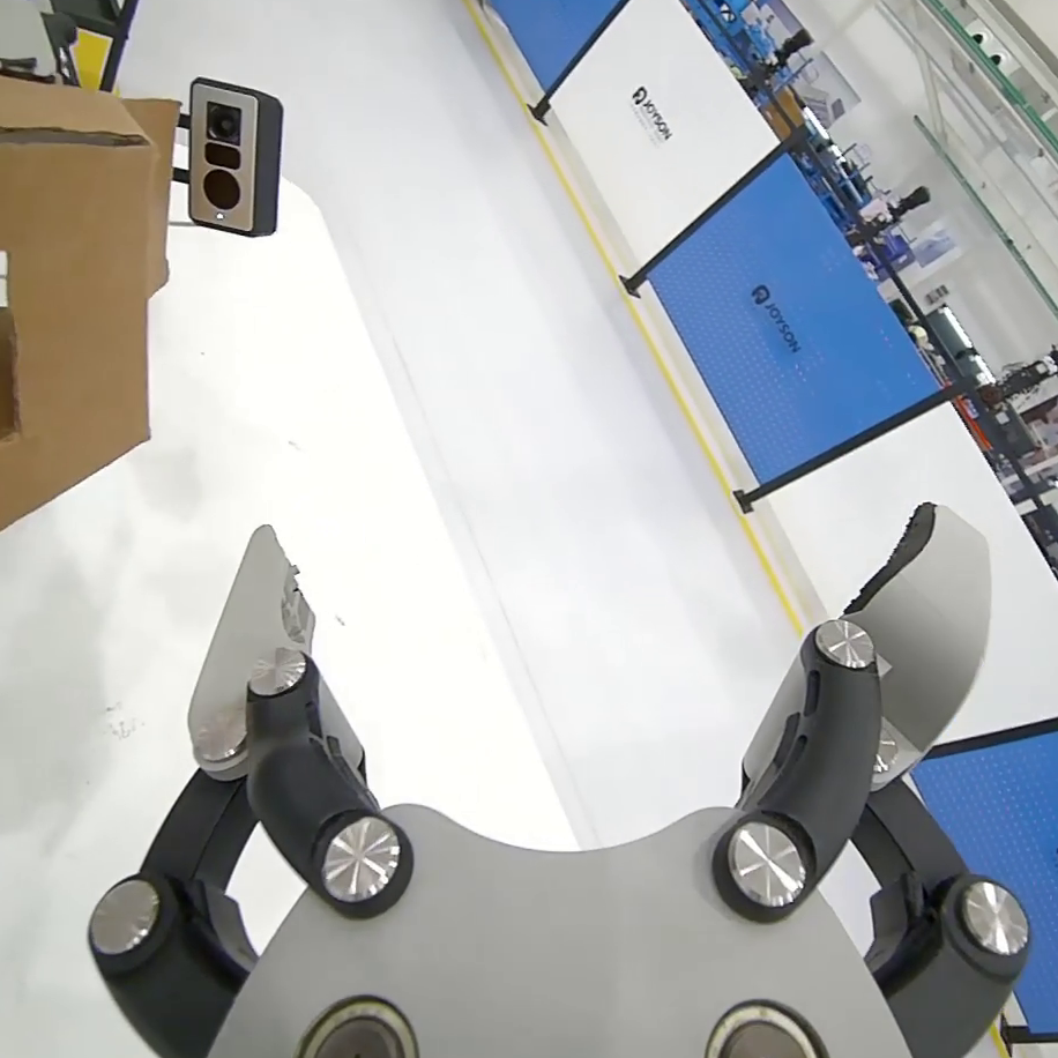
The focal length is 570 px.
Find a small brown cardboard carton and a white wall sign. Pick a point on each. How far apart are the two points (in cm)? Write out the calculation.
Small brown cardboard carton: at (30, 396), depth ≈ 12.6 cm
White wall sign: at (656, 117), depth ≈ 271.8 cm
Difference in the image plane ≈ 184.6 cm
Depth difference = 271.8 − 12.6 = 259.2 cm
Total distance = √(difference in the image plane² + depth difference²) = √(184.6² + 259.2²) = 318.2 cm
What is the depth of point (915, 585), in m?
0.088
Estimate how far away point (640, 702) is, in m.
1.658
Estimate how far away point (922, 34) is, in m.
3.956
